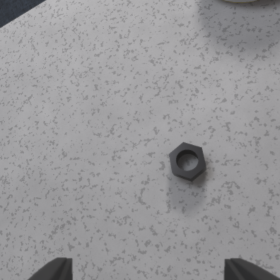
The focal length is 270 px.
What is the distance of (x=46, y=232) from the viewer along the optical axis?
23.1 centimetres

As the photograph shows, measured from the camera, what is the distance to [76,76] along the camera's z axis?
276 mm

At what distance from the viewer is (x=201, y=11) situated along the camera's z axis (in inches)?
10.35

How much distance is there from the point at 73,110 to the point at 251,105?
0.524ft

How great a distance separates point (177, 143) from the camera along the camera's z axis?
0.228 m

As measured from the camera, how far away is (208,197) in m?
0.209

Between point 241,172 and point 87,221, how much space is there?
0.426ft

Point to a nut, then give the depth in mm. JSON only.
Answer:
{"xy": [182, 152], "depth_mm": 216}

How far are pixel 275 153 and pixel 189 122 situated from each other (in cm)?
6.9

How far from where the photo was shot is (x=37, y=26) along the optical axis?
1.026 ft

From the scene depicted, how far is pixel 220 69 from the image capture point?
24.0 cm

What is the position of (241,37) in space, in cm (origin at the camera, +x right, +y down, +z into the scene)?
(8.8, -9.0, 24.4)

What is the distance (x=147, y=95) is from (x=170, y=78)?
0.025 m

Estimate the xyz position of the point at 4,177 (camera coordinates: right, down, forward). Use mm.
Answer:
(-135, 37, 260)

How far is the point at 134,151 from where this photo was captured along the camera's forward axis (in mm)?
235
